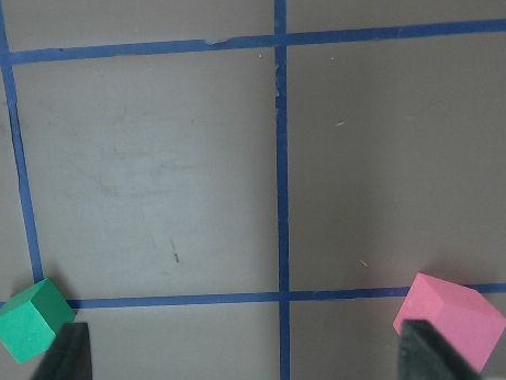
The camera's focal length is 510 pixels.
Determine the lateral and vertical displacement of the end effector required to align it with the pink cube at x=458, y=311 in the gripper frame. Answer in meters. 0.192 meters right, then 0.104 meters down
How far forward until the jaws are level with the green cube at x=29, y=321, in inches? 10.8 inches
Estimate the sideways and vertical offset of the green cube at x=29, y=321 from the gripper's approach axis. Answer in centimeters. 17.6 centimeters left, then 12.4 centimeters down
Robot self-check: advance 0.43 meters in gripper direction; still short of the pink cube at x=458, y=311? Nope
